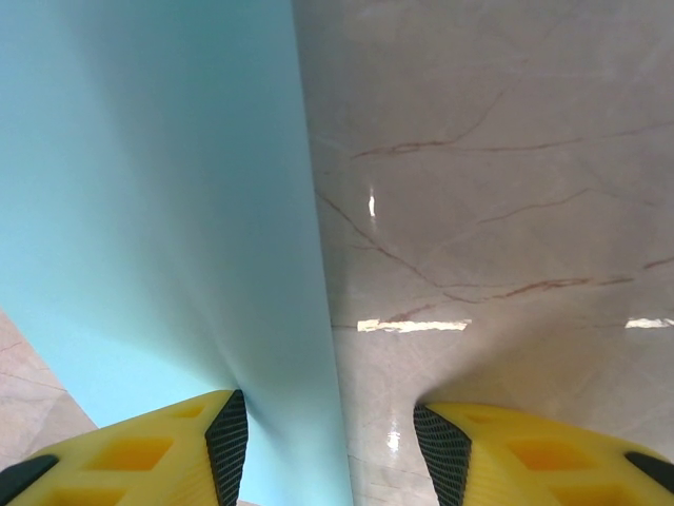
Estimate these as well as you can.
[request] how should u move the fingers to reach the turquoise sheet @ (x=162, y=271) (side, height, depth)
Answer in a sentence.
[reply] I'd say 3.1 centimeters left, 3.8 centimeters up and 0.5 centimeters back.
